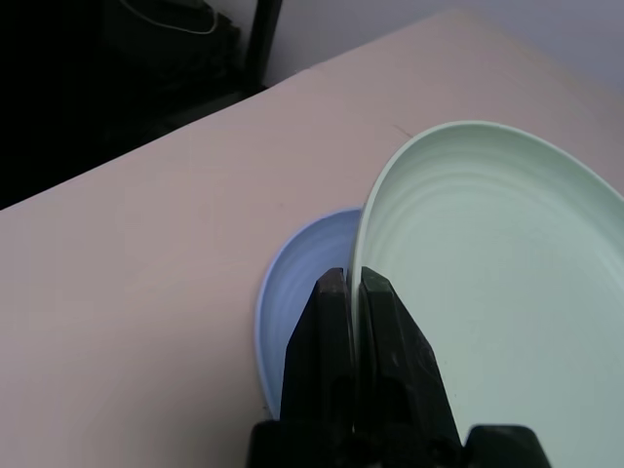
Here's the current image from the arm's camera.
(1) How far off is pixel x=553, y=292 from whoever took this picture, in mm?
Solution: The distance from the camera to pixel x=553, y=292 comes out to 171 millimetres.
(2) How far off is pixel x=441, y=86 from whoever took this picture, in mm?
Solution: The distance from the camera to pixel x=441, y=86 comes out to 517 millimetres.
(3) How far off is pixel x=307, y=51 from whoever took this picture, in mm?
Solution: The distance from the camera to pixel x=307, y=51 comes out to 1359 millimetres.
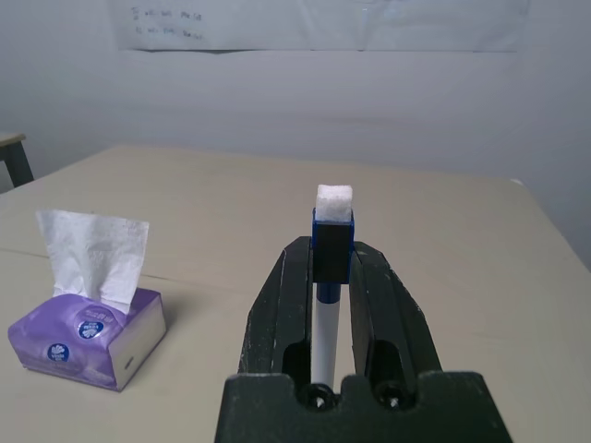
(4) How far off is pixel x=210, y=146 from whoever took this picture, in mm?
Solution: The distance from the camera to pixel x=210, y=146 comes out to 1542 millimetres.
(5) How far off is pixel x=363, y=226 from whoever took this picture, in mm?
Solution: The distance from the camera to pixel x=363, y=226 comes out to 715 millimetres.
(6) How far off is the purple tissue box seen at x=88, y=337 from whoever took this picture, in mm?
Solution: The distance from the camera to the purple tissue box seen at x=88, y=337 comes out to 361 millimetres.
